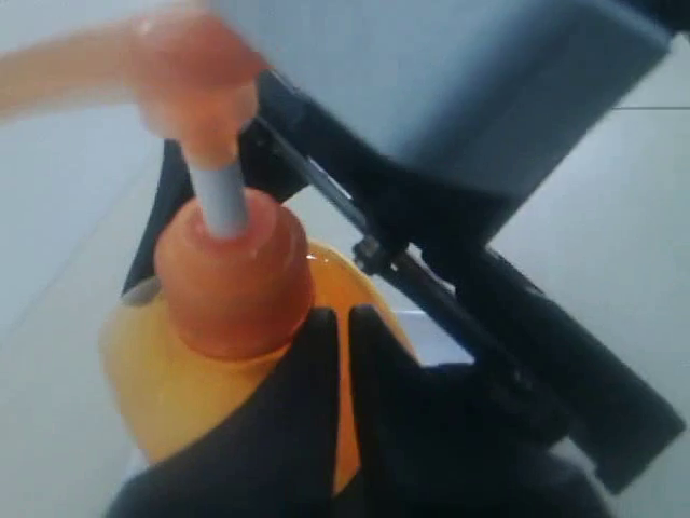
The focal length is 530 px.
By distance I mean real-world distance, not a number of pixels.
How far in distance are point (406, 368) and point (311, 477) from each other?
30 millimetres

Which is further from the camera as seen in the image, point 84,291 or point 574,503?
point 84,291

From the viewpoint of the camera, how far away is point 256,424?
7.3 cm

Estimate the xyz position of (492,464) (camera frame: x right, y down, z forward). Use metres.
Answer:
(0.016, 0.025, 0.058)

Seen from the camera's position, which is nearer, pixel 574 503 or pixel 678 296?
pixel 574 503

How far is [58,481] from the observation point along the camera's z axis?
1.161 feet

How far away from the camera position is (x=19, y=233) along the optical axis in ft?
1.56

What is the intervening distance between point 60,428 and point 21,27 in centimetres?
31.5

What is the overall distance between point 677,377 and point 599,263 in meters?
0.12

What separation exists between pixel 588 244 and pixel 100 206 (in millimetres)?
504

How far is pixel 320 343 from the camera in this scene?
0.331 feet

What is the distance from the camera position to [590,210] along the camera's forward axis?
0.54 m

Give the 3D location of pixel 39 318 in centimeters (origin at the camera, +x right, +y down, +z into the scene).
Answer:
(-26.5, 7.3, 46.9)

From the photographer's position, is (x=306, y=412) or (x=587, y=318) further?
(x=587, y=318)

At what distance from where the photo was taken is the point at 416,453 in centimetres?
6.2

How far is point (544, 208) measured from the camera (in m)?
0.55

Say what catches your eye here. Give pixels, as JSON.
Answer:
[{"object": "white stem", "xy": [221, 194]}, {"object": "orange collar", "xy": [232, 281]}]

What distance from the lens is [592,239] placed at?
20.09 inches
